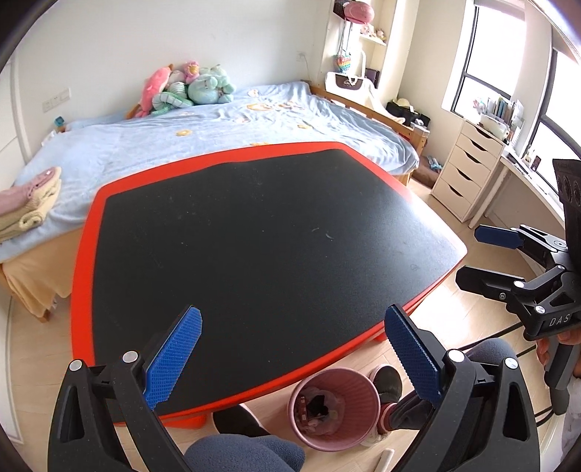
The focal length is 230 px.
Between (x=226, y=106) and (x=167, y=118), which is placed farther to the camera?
(x=226, y=106)

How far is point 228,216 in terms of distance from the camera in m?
0.37

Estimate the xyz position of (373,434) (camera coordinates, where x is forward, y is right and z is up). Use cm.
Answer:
(41.7, 23.2, -54.7)

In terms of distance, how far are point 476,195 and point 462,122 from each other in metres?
0.52

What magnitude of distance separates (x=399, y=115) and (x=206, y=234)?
2142mm

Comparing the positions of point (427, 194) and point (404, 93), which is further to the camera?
point (404, 93)

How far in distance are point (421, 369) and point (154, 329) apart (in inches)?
10.73

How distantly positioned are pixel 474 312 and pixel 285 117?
1.35 metres

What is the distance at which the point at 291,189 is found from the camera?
0.45 m

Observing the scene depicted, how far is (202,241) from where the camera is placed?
1.075ft

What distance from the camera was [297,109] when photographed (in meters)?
1.18

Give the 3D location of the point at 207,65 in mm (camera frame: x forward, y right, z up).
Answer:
(1146, -567, 1168)

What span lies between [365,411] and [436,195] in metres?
1.60

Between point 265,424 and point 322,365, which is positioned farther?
point 265,424

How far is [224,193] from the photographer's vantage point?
416mm

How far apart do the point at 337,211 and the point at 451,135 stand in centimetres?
208.9

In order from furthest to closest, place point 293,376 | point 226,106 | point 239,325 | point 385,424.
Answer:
point 226,106 > point 385,424 > point 239,325 > point 293,376

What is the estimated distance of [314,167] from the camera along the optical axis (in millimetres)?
523

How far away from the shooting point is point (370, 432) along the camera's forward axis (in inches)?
13.13

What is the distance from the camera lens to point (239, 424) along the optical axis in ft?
1.44

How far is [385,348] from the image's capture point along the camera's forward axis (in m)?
0.68

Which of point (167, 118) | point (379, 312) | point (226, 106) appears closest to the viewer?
point (379, 312)

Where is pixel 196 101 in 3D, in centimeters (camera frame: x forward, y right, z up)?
(110.4, -55.9, 81.0)
